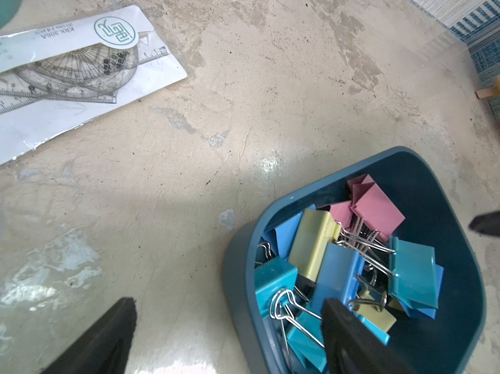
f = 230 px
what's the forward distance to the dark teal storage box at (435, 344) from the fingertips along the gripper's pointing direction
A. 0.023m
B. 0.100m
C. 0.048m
C
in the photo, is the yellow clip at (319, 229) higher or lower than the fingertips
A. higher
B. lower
A
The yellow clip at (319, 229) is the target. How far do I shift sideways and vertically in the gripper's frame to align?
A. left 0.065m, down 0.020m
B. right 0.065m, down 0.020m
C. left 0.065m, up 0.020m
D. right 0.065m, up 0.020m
B
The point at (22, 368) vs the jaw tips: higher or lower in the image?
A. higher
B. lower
B
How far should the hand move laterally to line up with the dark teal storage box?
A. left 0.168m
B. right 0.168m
B
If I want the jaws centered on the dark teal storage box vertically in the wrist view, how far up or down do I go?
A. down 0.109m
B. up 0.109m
A
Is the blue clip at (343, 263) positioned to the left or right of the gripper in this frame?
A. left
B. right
B
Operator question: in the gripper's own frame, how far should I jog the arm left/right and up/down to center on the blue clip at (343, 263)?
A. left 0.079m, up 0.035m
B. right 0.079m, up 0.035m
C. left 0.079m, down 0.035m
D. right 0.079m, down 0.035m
D
